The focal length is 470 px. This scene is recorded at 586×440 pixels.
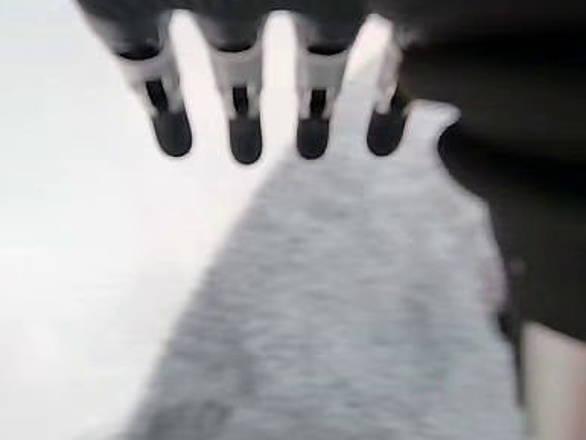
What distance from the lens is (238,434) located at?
1.755ft

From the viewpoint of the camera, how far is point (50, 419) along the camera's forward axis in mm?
527

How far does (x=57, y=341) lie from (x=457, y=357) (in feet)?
1.69

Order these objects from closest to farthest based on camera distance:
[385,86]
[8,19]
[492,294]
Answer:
1. [385,86]
2. [492,294]
3. [8,19]

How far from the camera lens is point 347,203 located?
731mm

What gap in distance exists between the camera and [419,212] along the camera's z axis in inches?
28.81

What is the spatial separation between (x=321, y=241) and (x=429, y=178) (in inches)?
8.48

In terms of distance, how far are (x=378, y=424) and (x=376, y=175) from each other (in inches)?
15.02

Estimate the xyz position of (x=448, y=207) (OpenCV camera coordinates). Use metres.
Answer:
(0.239, -0.017, 0.741)

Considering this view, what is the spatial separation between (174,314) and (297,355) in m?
0.17

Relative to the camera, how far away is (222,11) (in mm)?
75

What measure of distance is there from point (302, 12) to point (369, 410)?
56.0cm

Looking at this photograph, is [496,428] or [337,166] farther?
[337,166]

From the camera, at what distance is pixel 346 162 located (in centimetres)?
77.7

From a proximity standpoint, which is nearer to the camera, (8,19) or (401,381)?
(401,381)

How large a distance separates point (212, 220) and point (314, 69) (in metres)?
0.58

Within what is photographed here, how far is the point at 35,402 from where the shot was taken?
535 millimetres

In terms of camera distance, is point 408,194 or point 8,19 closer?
point 408,194

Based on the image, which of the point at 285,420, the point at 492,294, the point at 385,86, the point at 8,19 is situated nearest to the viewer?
the point at 385,86

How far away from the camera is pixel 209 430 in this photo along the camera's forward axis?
1.755 feet

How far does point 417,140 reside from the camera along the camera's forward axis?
2.664ft

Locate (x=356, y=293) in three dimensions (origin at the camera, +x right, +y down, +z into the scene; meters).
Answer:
(0.088, 0.103, 0.649)

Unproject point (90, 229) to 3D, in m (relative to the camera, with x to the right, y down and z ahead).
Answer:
(-0.293, 0.014, 0.671)
